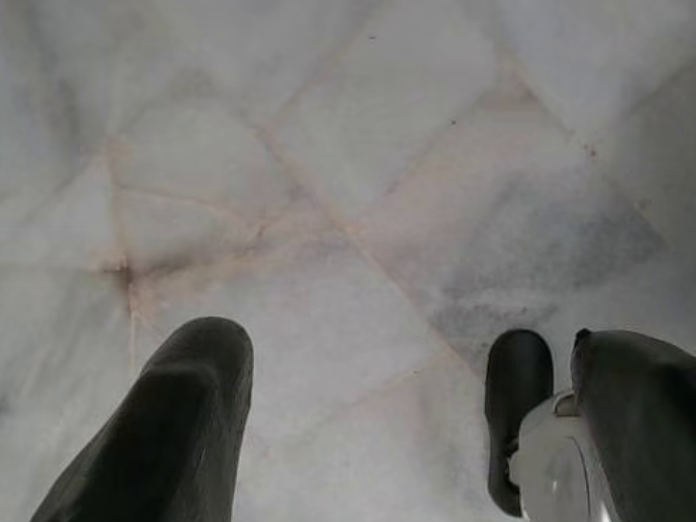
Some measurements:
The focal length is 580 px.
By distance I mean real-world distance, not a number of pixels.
Query: What distance separates the spot at pixel (498, 465) from the spot at pixel (659, 32)?
Result: 19.7 inches
Query: How far is the spot at pixel (190, 485) to the spot at pixel (352, 111)?
Result: 24.4 inches
Query: closer one? the spot at pixel (190, 485) / the spot at pixel (352, 111)
Result: the spot at pixel (190, 485)
Query: how far the spot at pixel (285, 444) from the spot at pixel (411, 484)
Result: 5.8 inches
Query: Depth of the spot at pixel (498, 465) from the viewer?
Result: 23.5 inches
Query: How far does the spot at pixel (411, 484) lie from the point of view of this shot?
Result: 25.0 inches
Query: I'm checking: the spot at pixel (285, 444) further than 10 inches from the camera?
Result: yes
Query: What distance separates the spot at pixel (659, 32) from the camera?
Result: 24.9 inches
